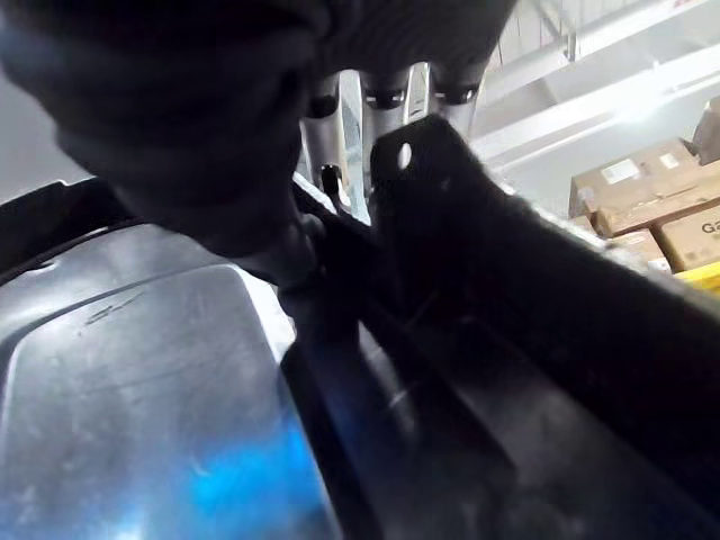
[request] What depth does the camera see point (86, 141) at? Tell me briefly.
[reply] 68mm, roughly.
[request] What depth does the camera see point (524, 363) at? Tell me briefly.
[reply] 132mm, roughly.
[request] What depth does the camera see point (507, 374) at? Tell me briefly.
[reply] 132mm, roughly.
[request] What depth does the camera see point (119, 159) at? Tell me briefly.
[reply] 72mm, roughly.
